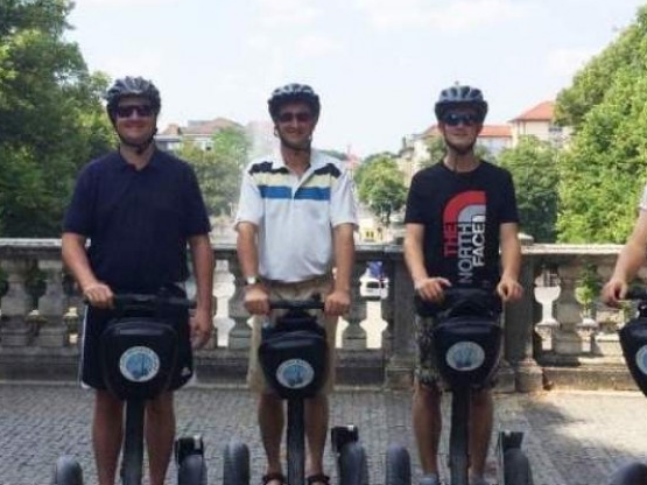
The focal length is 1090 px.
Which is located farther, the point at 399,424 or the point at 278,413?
the point at 399,424

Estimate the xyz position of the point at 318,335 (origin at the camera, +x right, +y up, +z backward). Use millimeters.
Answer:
(-21, -405, -4736)

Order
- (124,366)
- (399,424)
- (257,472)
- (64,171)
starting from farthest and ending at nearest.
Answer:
(64,171)
(399,424)
(257,472)
(124,366)

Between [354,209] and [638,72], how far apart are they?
1453 inches

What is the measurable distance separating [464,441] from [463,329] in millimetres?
566

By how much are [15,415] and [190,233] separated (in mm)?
3727

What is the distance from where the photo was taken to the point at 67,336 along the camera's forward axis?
9.36m

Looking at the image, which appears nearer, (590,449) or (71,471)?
(71,471)

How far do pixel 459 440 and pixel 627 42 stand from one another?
4265cm

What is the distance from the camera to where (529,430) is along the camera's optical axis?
7624 millimetres

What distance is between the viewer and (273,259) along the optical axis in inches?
201

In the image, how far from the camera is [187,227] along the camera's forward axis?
4793mm

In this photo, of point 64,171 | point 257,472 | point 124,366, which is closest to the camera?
point 124,366

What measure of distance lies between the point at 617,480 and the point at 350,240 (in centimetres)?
160

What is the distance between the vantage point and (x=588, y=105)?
5234cm

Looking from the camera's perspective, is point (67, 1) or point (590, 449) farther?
point (67, 1)

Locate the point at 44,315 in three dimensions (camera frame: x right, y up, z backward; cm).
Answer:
(-237, -62, -919)

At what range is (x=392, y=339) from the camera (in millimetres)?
8917

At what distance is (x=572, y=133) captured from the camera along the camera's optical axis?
2130 inches

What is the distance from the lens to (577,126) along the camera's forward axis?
51331 mm

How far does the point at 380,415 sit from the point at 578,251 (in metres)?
2.26

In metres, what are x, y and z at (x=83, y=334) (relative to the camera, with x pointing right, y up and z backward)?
(-1.05, -0.40, -4.72)

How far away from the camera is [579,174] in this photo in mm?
43254
